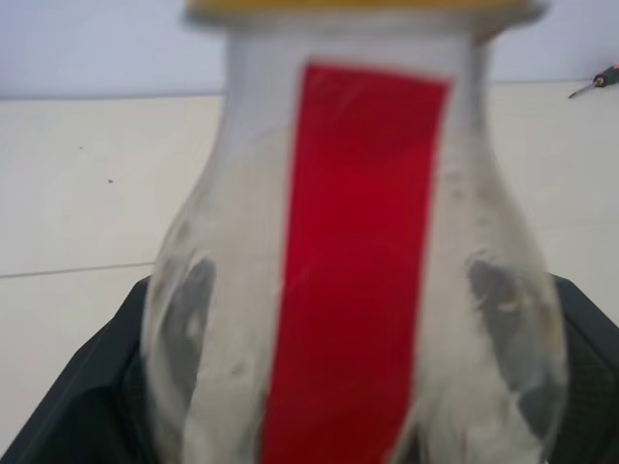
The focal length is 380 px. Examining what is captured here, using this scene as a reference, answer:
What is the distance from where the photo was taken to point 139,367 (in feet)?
0.215

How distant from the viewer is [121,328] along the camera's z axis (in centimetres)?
6.8

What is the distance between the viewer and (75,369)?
0.211ft

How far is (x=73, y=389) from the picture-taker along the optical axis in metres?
0.060

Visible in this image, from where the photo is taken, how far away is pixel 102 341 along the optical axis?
0.221ft

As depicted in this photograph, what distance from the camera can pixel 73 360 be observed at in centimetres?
6.7

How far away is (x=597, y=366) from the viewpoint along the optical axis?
0.206ft
